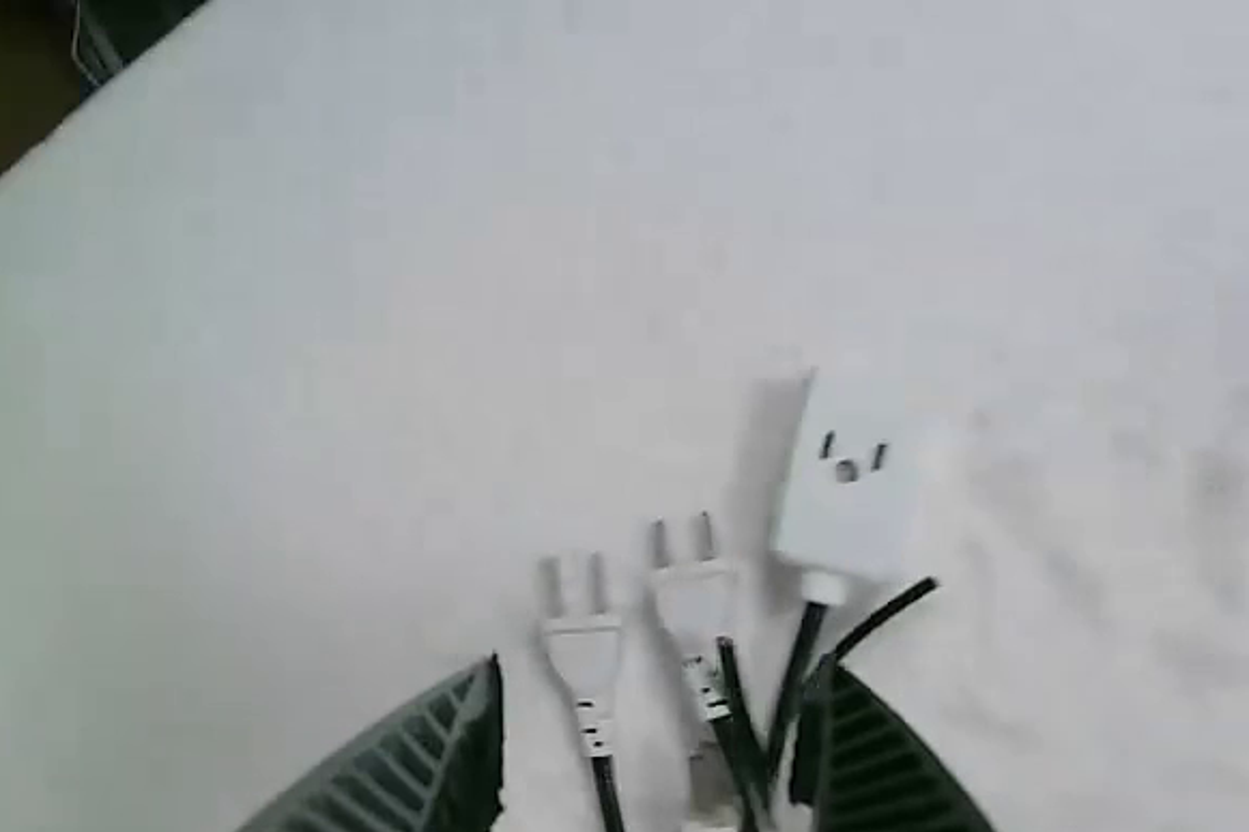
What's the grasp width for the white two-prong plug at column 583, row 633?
The white two-prong plug at column 583, row 633: about 2.0 centimetres.
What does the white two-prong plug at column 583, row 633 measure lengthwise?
It measures roughly 4.6 centimetres.
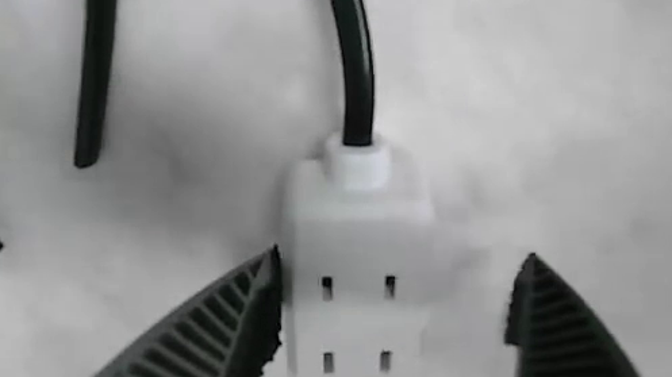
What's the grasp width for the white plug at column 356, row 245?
The white plug at column 356, row 245: about 2.9 centimetres.
